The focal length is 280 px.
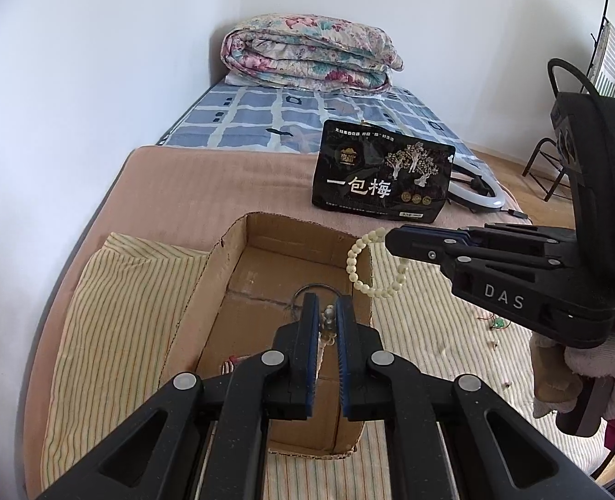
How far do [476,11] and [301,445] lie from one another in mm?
2035

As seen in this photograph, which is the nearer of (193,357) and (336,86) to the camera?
(193,357)

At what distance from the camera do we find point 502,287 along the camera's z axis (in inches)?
3.68

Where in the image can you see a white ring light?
(478, 199)

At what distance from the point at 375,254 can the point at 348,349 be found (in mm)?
341

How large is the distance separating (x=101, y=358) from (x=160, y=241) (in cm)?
19.2

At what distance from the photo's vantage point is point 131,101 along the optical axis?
1.466 feet

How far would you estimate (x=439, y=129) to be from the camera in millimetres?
971

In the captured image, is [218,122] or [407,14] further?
[407,14]

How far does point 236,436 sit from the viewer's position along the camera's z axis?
0.171ft

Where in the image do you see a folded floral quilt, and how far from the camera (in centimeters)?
(311,52), 91.1 centimeters

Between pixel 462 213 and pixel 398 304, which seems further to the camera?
pixel 462 213

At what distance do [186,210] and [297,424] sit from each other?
0.355 m

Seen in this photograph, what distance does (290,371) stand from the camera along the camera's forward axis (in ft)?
0.256

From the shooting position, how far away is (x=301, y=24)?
2.679 feet

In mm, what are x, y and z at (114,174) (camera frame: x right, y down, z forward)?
(-386, -141, 452)

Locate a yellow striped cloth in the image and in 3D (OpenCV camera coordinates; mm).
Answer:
(113, 309), at (-241, 77, 286)

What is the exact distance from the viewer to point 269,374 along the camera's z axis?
7.4 centimetres

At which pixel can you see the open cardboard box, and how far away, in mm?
[233,263], 352 mm

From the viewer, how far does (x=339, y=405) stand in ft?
0.850

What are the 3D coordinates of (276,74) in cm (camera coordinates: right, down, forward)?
(-13.4, -68.8, 96.1)

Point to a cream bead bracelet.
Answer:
[370,270]

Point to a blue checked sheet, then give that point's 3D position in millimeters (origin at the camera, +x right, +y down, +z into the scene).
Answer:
(279, 120), at (-85, -363, 741)
